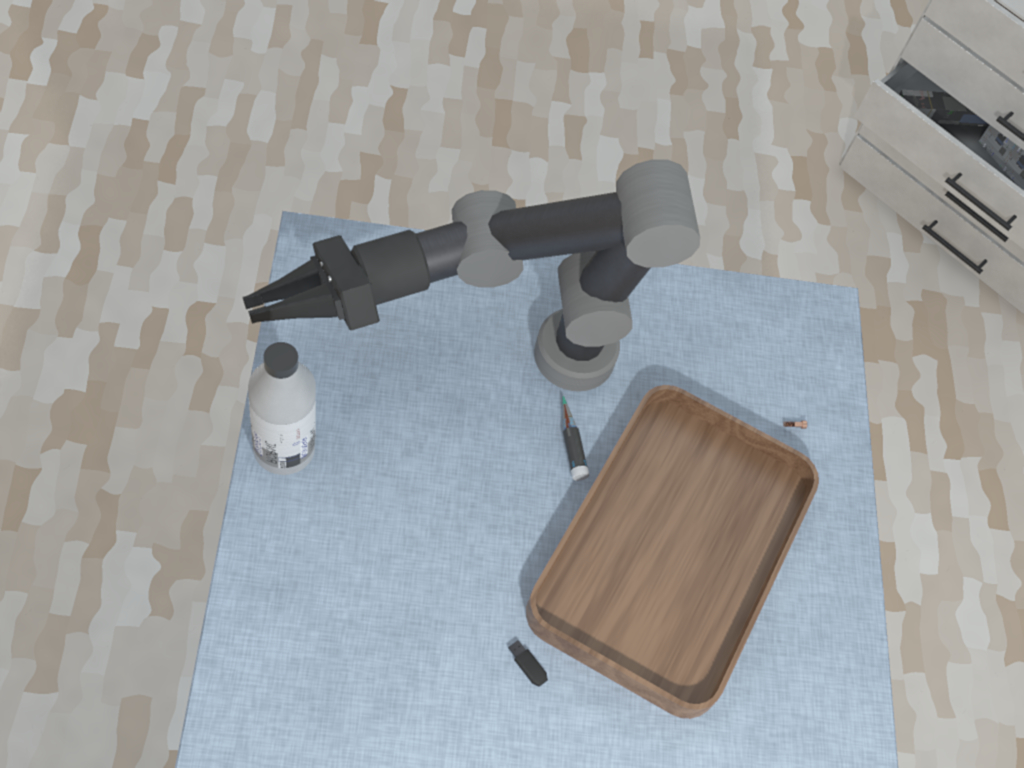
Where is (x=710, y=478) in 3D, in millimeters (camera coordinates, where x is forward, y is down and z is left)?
(1322, 96, -203)

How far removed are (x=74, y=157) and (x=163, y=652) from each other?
969 mm

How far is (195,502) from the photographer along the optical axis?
2087mm

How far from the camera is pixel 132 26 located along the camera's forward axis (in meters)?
2.56

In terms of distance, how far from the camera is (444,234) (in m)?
1.26

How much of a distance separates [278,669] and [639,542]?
1.205 ft

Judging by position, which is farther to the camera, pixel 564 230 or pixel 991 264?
pixel 991 264

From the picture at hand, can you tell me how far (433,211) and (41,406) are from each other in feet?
2.58

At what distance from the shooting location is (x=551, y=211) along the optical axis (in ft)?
3.98

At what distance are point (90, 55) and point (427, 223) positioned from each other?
745 millimetres

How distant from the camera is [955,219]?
2485 mm

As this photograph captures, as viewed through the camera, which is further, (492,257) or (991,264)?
(991,264)

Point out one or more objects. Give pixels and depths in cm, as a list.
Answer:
- plug (528, 664): 119.4 cm
- marker (574, 445): 130.4 cm

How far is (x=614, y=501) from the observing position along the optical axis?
1.29 meters

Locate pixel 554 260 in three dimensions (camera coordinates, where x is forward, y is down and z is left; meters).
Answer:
(1.435, -0.137, -0.047)

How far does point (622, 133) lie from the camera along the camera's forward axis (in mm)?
2598

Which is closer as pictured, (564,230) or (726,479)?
(564,230)

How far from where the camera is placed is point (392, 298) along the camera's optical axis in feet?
4.12
